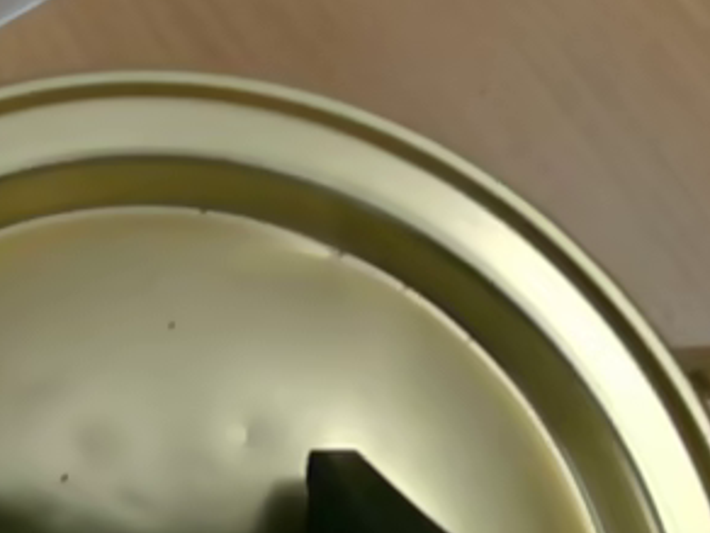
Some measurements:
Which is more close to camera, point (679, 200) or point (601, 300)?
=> Going with point (601, 300).
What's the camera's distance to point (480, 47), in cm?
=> Approximately 20.5 centimetres.
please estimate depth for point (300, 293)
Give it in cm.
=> It's about 12.4 centimetres away.
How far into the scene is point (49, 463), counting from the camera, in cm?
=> Point (49, 463) sits about 12.4 centimetres away.
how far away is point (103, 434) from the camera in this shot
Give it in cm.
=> I'd say 12.6 centimetres.
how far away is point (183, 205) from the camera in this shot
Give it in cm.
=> Roughly 12.1 centimetres.
